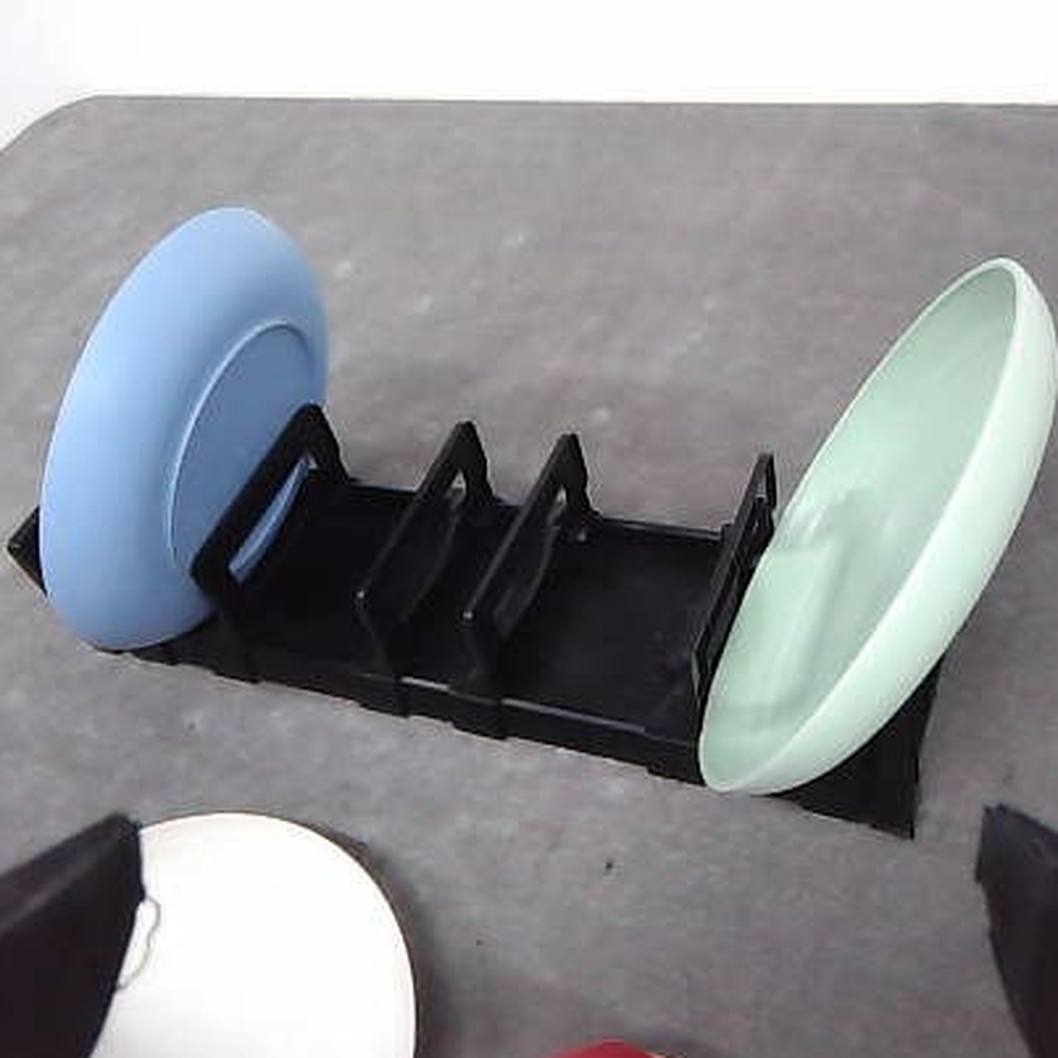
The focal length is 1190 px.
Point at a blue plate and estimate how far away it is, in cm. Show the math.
Position in the image: (209, 346)
Edges: (69, 625), (278, 232)
Apparent span = sqrt((278 - 69)**2 + (625 - 232)**2) = 445 px
Real span ~ 18.2 cm
Depth = focal length * real span / apparent span = 1190 * 18.2 / 445 = 48.7 cm
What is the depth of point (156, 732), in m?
0.547
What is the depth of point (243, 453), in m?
0.514
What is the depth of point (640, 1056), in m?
0.358
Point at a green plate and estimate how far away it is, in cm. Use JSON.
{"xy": [898, 517], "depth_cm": 45.1}
